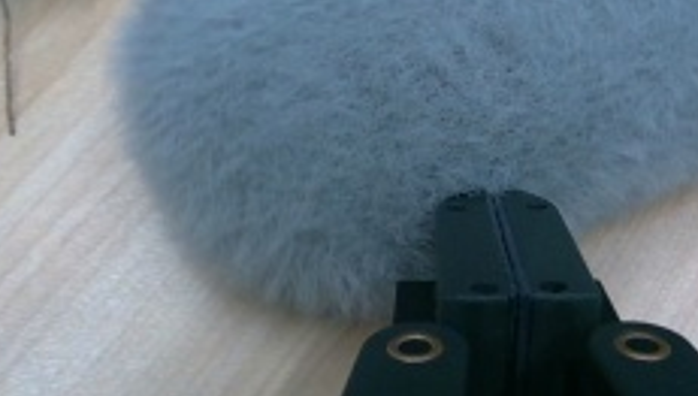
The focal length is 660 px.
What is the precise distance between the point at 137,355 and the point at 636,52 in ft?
0.325

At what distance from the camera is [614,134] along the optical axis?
0.109 meters

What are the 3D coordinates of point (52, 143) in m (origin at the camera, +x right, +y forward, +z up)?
(-0.054, 0.130, 0.010)

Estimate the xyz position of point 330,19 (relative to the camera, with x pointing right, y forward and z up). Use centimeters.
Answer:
(-0.2, 10.9, 2.8)

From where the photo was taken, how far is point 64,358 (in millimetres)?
114

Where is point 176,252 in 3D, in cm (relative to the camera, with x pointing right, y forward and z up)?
(-2.9, 11.6, -0.9)

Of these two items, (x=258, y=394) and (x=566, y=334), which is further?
(x=258, y=394)

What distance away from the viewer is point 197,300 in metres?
0.116

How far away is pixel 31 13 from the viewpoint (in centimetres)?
14.2

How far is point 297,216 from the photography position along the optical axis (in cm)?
10.3

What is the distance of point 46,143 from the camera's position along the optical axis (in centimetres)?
13.0

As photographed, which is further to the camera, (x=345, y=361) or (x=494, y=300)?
(x=345, y=361)

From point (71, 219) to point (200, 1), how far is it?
0.045 metres

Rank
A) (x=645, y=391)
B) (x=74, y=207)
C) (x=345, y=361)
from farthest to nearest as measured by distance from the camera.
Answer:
(x=74, y=207), (x=345, y=361), (x=645, y=391)

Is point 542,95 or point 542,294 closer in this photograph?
point 542,294

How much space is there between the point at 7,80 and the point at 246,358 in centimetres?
7.1

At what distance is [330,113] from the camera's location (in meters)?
0.106

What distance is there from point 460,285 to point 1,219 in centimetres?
8.6

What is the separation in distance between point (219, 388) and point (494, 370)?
5.2 centimetres

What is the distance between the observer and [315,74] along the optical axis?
0.107 meters

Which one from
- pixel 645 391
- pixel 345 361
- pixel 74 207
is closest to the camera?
pixel 645 391

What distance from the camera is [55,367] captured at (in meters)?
0.113

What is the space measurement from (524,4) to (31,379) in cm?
10.1
